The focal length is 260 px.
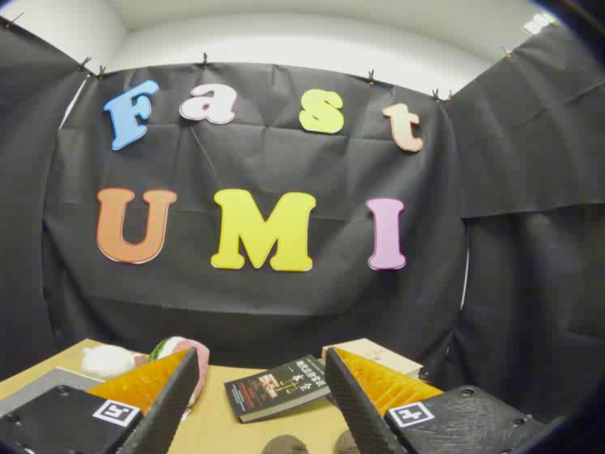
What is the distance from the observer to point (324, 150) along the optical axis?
0.970 m

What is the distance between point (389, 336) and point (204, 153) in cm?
108.0

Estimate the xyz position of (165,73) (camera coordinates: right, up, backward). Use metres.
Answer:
(-0.608, 0.837, -0.890)

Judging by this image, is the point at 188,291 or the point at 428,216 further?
the point at 428,216

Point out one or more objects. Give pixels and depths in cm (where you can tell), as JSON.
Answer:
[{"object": "flat grey board", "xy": [41, 387]}, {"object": "dark book", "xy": [278, 387], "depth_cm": 50.7}]

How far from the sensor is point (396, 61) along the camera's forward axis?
1.133 m

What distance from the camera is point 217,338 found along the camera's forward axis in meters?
0.790

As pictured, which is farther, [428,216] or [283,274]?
[428,216]

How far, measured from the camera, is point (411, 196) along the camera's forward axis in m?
1.014

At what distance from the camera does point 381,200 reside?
3.247 ft

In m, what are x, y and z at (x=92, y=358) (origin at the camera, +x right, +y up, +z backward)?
(-0.515, -0.381, -0.408)

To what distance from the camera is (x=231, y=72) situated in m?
0.941

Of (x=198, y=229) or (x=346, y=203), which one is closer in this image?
(x=198, y=229)

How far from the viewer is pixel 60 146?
0.711m

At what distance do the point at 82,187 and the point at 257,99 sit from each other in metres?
0.825

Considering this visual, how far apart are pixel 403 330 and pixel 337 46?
1.608 m

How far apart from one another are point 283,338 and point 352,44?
1680mm

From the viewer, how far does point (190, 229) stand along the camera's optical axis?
2.753ft
